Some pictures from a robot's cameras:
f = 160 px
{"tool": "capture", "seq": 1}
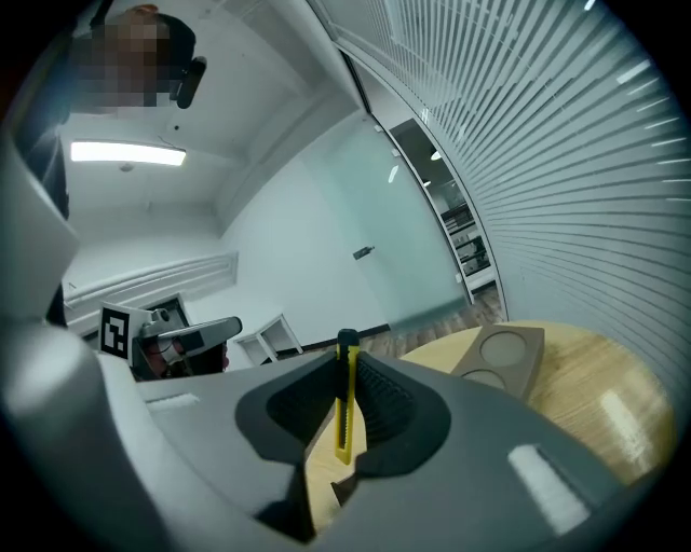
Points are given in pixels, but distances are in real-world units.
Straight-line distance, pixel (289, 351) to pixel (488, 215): 9.8 feet.
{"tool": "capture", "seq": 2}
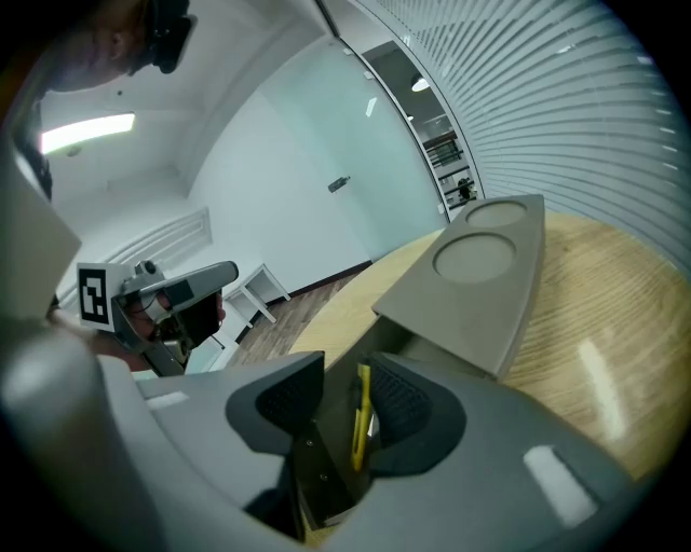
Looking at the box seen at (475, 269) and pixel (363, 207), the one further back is pixel (363, 207).
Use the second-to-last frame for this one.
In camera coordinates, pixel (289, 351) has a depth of 8.3 feet.
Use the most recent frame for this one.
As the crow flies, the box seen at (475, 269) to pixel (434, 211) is 5.3 feet.
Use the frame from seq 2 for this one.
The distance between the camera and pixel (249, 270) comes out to 7.9 feet.
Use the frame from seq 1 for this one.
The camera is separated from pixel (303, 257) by 6.5 feet.
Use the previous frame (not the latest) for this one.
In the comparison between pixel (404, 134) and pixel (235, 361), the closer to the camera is pixel (404, 134).
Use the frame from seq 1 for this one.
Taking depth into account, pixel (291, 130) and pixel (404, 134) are 4.9 feet apart.
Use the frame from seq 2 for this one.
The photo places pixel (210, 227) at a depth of 7.0 feet.
